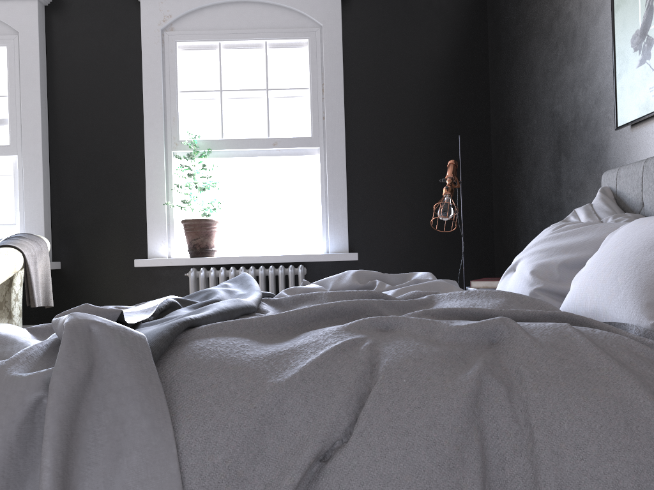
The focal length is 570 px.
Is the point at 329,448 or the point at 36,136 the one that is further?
the point at 36,136

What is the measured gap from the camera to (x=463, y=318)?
67.1 inches

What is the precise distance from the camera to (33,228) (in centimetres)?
517

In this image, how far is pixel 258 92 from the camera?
526 cm

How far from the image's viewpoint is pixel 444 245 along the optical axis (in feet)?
17.6

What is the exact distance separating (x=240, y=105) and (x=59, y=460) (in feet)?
15.0

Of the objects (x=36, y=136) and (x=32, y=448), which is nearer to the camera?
(x=32, y=448)

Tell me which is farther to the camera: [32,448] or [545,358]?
[545,358]

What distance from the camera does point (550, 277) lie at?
2.33 meters

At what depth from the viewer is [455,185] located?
419 cm

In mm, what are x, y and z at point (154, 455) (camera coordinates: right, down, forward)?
(-342, 395, 1122)

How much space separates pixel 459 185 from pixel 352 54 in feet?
6.47

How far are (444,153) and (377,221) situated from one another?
0.91 m

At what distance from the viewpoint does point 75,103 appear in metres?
5.32

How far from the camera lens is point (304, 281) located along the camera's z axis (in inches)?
106

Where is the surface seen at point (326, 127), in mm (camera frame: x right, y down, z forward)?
(-3, -1183, 5211)

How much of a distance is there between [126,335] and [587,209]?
2333mm

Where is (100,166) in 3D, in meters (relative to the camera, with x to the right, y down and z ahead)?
(-2.13, -0.85, 5.32)

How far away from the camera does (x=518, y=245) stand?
4.72 meters

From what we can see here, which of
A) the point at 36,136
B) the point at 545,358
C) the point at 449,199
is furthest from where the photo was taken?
the point at 36,136

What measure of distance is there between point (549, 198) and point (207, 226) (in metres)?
2.83

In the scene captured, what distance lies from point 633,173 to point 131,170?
4.24 meters

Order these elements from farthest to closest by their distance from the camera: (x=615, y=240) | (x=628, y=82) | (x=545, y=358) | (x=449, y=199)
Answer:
(x=449, y=199) → (x=628, y=82) → (x=615, y=240) → (x=545, y=358)
